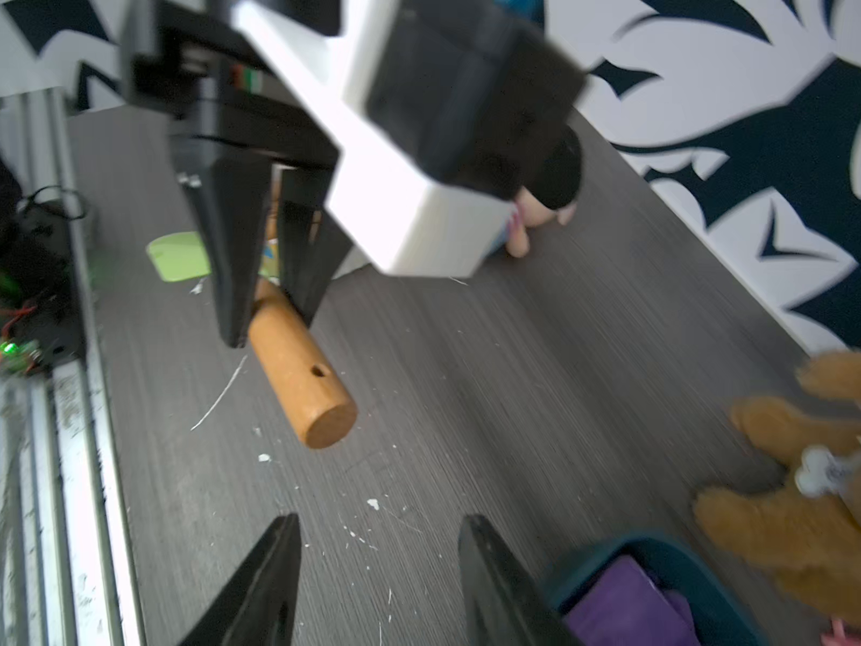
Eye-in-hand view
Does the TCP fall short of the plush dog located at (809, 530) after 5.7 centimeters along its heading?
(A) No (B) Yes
(B)
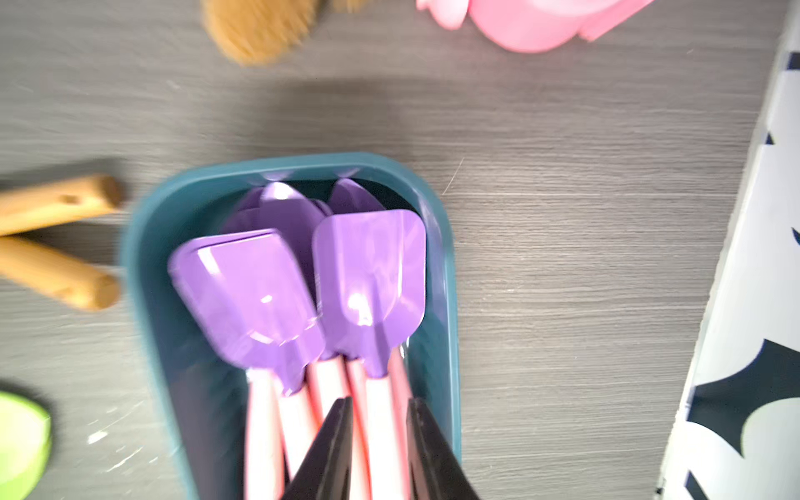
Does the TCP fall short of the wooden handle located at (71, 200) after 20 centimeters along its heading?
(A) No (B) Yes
(A)
